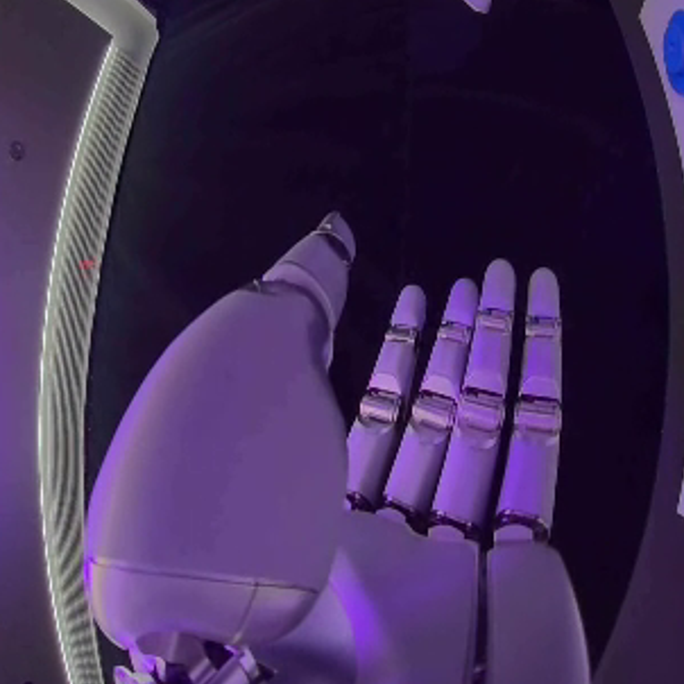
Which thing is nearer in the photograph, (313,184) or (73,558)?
(313,184)

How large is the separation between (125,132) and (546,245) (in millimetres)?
1503

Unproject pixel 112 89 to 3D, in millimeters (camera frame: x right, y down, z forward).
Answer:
(-986, -888, 931)

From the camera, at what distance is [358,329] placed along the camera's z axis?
51.5cm

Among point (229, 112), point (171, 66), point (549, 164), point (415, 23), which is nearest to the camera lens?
point (549, 164)

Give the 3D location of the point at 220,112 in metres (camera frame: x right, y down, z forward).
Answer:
(-0.328, -0.512, 0.722)

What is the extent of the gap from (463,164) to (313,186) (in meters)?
0.282

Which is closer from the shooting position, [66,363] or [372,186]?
[372,186]

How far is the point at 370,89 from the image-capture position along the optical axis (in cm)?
54.0

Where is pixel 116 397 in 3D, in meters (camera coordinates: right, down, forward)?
(-0.712, 0.147, 0.815)

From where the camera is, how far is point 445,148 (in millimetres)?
475

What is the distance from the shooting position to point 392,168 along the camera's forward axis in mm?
511

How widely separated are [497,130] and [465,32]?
20.2cm

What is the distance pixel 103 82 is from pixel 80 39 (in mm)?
222

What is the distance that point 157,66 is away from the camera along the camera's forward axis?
0.964 metres

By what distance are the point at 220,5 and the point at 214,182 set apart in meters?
0.679

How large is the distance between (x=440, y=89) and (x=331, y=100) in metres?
0.225

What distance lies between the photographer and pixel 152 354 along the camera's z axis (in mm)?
750

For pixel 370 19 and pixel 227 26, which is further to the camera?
pixel 227 26

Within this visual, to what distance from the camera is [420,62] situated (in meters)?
0.501

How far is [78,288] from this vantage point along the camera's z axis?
34.14 inches

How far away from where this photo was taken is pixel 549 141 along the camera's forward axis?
0.404m

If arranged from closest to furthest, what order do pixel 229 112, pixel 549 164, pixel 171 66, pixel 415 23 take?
1. pixel 549 164
2. pixel 415 23
3. pixel 229 112
4. pixel 171 66
